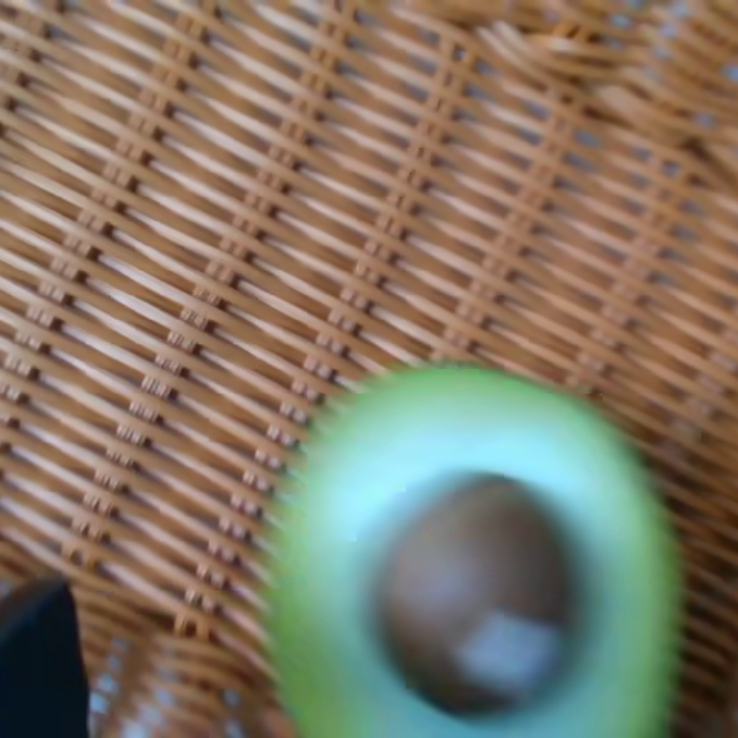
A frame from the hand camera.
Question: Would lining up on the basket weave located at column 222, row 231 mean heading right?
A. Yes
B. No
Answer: B

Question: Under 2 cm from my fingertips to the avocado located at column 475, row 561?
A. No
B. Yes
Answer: A

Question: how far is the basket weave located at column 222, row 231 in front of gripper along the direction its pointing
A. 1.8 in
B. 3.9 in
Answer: B

